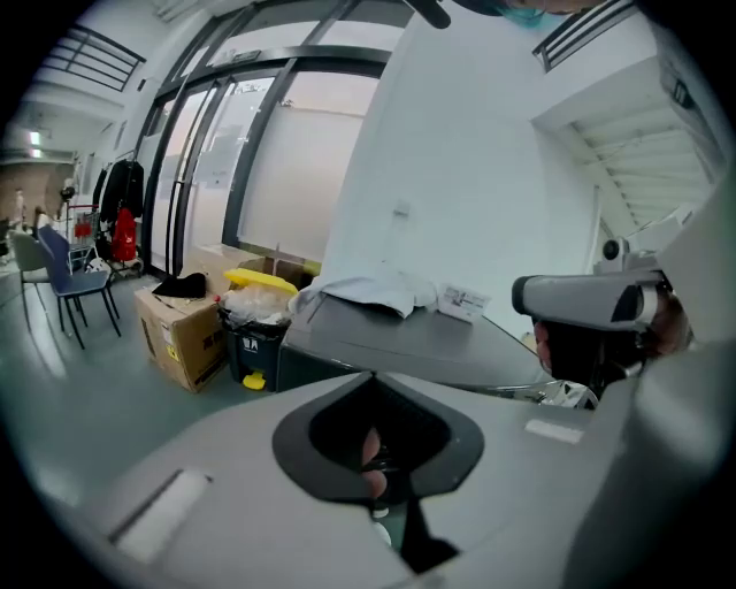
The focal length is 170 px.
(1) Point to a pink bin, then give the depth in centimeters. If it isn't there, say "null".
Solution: null
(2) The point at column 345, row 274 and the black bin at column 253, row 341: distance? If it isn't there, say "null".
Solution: 68.8 cm
